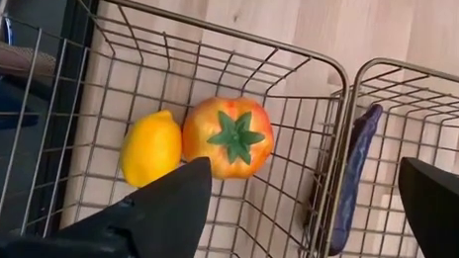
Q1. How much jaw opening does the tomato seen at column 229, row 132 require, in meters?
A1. about 0.081 m

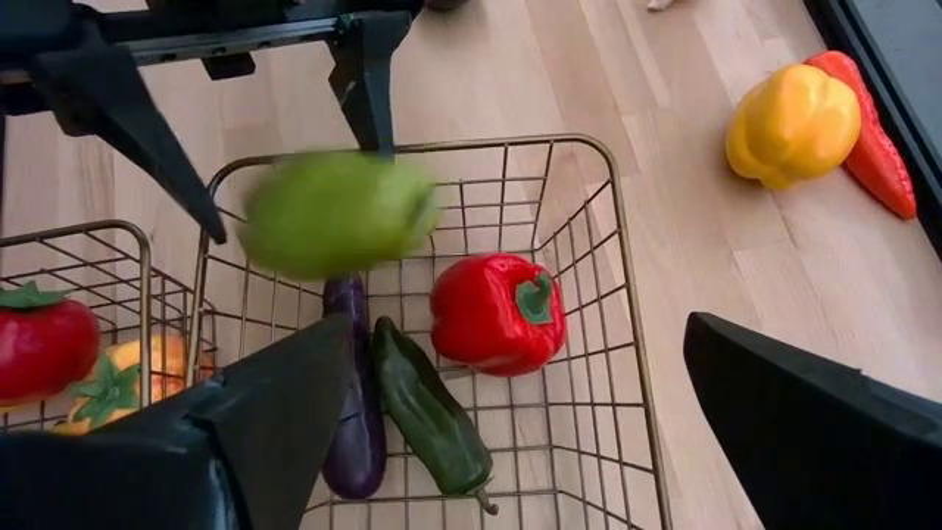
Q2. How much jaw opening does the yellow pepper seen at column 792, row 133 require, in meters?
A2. about 0.079 m

